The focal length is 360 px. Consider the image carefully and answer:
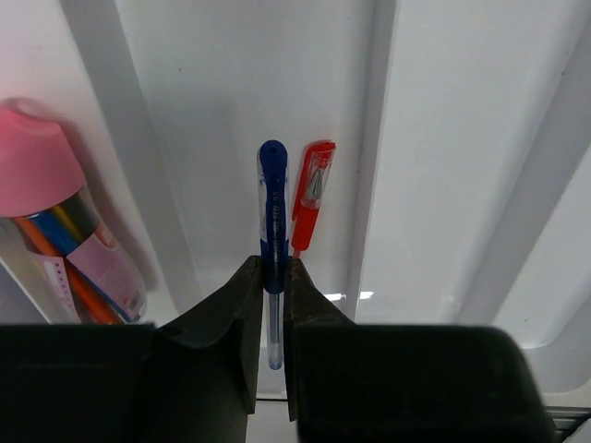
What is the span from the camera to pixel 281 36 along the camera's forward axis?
0.145m

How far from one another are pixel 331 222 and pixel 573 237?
14.0cm

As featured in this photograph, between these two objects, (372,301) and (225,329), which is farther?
(372,301)

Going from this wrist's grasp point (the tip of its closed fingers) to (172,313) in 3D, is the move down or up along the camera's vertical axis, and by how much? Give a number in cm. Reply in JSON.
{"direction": "down", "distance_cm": 4.6}

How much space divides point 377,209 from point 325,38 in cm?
9.2

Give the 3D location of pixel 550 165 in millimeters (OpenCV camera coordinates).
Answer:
(129, -29, 176)

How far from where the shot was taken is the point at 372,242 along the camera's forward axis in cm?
21.3

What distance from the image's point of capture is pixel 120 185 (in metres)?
0.191

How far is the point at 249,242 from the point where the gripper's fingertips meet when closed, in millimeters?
69

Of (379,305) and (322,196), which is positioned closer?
(322,196)

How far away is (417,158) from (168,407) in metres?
0.160

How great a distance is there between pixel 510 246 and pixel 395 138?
103 mm

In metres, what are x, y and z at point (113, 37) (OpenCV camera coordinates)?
(-0.070, -0.075, 0.144)

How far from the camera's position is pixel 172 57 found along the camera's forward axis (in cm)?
15.2

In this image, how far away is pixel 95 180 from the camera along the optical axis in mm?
188

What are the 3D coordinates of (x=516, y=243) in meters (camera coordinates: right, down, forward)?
(0.131, 0.010, 0.207)

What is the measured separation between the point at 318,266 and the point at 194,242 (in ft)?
0.253

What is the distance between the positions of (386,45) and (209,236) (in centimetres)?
13.7

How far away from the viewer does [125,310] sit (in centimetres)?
21.0

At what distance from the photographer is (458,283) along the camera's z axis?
0.235 meters

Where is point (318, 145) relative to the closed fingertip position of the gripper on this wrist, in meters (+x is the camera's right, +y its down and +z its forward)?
(0.019, -0.054, 0.021)

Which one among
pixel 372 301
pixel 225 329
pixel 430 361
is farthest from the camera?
pixel 372 301

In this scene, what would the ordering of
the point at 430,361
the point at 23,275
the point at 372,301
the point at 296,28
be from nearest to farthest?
the point at 430,361
the point at 296,28
the point at 23,275
the point at 372,301

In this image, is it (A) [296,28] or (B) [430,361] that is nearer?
(B) [430,361]

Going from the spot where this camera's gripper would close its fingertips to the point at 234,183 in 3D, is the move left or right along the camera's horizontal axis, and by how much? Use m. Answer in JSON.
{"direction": "left", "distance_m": 0.023}

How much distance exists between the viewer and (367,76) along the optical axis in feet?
0.501

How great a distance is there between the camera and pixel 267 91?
0.159m
